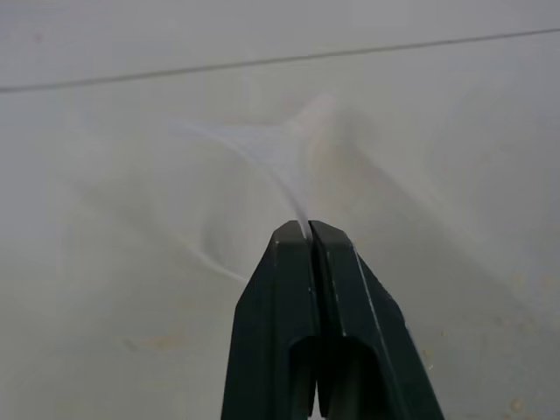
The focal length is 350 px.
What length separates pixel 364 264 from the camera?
0.238 ft

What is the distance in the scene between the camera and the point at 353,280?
0.066 m

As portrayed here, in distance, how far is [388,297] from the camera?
6.6cm

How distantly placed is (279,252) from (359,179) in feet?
0.250

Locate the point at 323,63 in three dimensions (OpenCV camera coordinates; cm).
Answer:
(2.2, -7.7, 18.0)

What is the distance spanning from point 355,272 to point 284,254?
0.015 m

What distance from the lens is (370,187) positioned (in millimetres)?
138

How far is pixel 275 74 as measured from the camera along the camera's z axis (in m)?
0.175

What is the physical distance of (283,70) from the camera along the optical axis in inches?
6.98

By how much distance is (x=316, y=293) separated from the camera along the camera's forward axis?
6.4 cm

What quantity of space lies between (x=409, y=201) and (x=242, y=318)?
0.304 ft

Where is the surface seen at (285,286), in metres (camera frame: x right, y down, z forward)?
(0.001, 0.014, 0.064)

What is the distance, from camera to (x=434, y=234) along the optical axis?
0.410ft

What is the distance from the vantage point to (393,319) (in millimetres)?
62

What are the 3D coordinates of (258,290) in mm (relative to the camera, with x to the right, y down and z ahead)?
(-4, 16, 67)

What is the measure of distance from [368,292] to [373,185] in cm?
8.0
